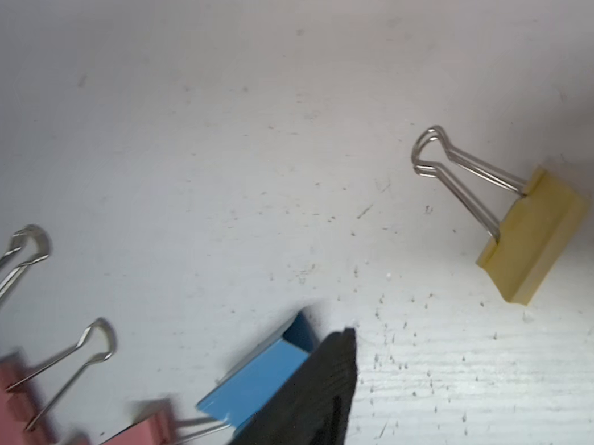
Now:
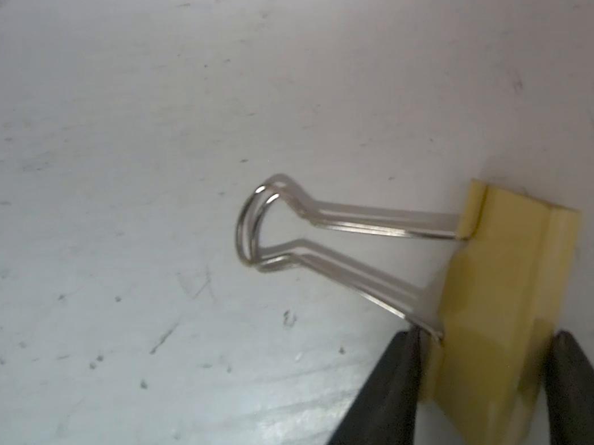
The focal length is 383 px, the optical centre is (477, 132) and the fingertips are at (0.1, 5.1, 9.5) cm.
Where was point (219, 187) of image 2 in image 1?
[399, 136]
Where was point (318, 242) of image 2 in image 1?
[449, 169]
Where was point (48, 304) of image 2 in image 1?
[311, 186]
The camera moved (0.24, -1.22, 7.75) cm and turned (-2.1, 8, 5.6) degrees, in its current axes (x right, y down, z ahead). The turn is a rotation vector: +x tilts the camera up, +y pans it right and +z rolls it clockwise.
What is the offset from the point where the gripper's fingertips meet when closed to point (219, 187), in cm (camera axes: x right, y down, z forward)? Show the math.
Same point in image 1: (399, 136)
Lens distortion: small
Corrected for the turn = (399, 136) rotated by (2.1, -8, -5.6) degrees = (341, 132)
Parallax in x = 341 - 219 = 122 px
Pixels from centre = 341 - 477 = -136 px
Depth = (focal length · move right - pixels from centre · move ahead) / parallax = (383 · 0.24 - (-136) · 7.75) / 122 = (91.92 - (-1054)) / 122 = 1145.92 / 122 = 9.4 cm
Right of the camera = (x - centre x) · depth / focal length = (219 - 477) · 9.4 / 383 = -6.3 cm
Down from the camera = (y - centre y) · depth / focal length = (187 - 132) · 9.4 / 383 = 1.3 cm
Offset = (right, down, depth) - fingertips = (-6.3, 1.3, 9.4) - (0.1, 5.1, 9.5) = (-6.4, -3.8, -0.1) cm
Would closing now pinch that exact spot? no
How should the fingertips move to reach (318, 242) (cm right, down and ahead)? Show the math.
Same point in image 1: (449, 169)
Lens distortion: small
Corrected for the turn = (449, 169) rotated by (2.1, -8, -5.6) degrees = (398, 161)
Parallax in y = 161 - 242 = -81 px
Pixels from centre = 161 - 132 = 29 px
Depth = (focal length · move down - pixels from centre · move ahead) / parallax = (383 · (-1.22) - 29 · 7.75) / (-81) = (-467.26 - 224.75) / (-81) = -692.01 / (-81) = 8.5 cm
Right of the camera ≈ -3.6 cm
Down from the camera ≈ 2.3 cm
Offset = (right, down, depth) - fingertips = (-3.6, 2.3, 8.5) - (0.1, 5.1, 9.5) = (-3.7, -2.8, -1.0) cm
Would closing now pinch that exact spot? no
